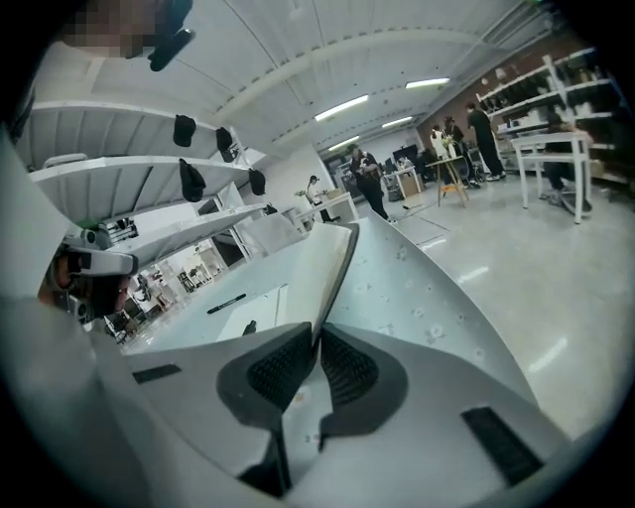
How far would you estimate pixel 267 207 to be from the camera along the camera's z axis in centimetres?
141.8

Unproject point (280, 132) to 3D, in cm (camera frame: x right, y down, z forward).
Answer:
(-96.7, -300.0, 314.5)

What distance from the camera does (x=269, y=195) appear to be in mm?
4917

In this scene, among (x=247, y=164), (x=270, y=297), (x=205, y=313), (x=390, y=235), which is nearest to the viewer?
(x=390, y=235)

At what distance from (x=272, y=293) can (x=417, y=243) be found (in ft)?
5.369

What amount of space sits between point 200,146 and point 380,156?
565.3cm

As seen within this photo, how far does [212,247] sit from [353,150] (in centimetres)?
359.4

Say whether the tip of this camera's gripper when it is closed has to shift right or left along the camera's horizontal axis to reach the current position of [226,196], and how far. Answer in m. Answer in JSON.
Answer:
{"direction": "left", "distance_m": 1.065}

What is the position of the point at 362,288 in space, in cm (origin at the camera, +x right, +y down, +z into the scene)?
(5.8, 5.0, 18.9)

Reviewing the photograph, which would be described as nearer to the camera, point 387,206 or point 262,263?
point 262,263

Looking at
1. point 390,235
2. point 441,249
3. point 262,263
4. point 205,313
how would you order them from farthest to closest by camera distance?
point 441,249 > point 262,263 > point 205,313 > point 390,235

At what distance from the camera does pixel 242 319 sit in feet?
0.855

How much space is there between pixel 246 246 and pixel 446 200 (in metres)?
3.352

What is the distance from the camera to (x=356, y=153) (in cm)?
221.8

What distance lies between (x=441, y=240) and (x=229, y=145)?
86.59 inches

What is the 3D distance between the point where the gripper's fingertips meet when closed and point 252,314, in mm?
214

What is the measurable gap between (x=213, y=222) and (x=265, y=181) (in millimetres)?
735

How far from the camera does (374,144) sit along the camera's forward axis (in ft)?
15.271

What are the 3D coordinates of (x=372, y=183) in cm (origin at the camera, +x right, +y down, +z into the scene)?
(90.5, -113.2, 229.4)

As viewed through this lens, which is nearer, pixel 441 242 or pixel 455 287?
pixel 455 287

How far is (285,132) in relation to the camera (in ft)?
10.656

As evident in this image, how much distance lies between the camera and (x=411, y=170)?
343.6cm

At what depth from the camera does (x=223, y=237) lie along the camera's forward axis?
15.161 feet

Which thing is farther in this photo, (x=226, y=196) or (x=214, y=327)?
(x=226, y=196)

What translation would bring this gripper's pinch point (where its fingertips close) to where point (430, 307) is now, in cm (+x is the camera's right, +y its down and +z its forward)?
(10.4, -0.4, 0.0)

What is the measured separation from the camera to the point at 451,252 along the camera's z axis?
103.9 cm

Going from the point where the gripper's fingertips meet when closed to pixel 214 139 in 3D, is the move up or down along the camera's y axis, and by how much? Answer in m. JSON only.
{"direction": "up", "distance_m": 1.140}
